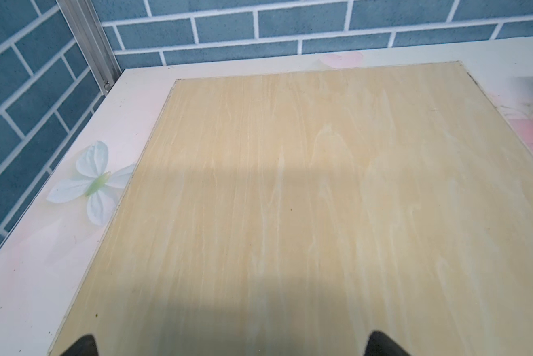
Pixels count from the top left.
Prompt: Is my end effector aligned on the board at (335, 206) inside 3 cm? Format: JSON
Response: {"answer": false}

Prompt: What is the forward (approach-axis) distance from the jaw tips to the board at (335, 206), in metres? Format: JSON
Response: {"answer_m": 0.102}

